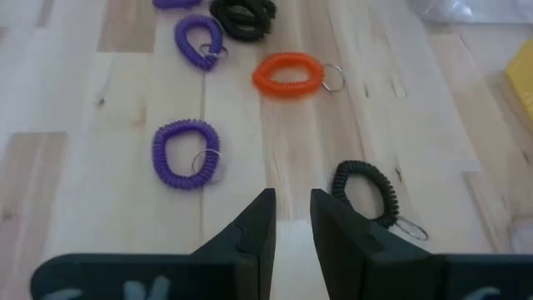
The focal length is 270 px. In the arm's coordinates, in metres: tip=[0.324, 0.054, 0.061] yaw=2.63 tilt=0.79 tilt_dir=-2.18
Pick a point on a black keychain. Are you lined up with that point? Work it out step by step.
Black keychain: at (367, 192)
Going straight down, the gripper lands at: (272, 227)
Offset right in the picture ≈ 0.069 m
Offset up in the picture ≈ 0.028 m
Picture right, in the arm's axes = (cos(yaw), sin(yaw)) = (cos(2.63), sin(2.63)) = (-0.872, 0.490)
Picture up, in the arm's axes = (-sin(yaw), cos(yaw)) = (-0.490, -0.872)
Move = offset right * picture right + offset up * picture up = 0.069 * (-0.872, 0.490) + 0.028 * (-0.490, -0.872) = (-0.074, 0.009) m
Target = tip + move = (0.324, 0.054) + (-0.074, 0.009) = (0.250, 0.063) m
Length of the move = sqrt((-0.074)^2 + 0.009^2) = 0.075 m
Lined up (within 0.02 m)? 0.075 >= 0.02, so no
